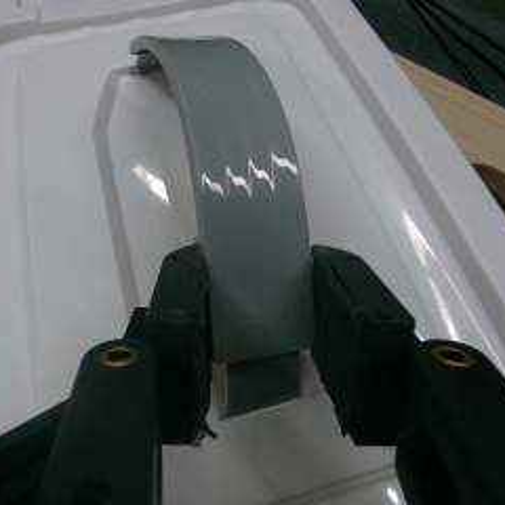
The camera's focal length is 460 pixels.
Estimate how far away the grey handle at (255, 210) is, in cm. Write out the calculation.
Actual span ≈ 2.3 cm
Edges: (199, 224), (303, 199)
Apparent span = √((303 − 199)² + (224 − 199)²) = 107 px
Distance from the camera = focal length × actual span ÷ apparent span = 460 × 2.3 ÷ 107 = 9.9 cm
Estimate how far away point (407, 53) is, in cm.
134.2
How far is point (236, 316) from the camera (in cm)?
9.4
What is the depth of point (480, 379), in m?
0.06
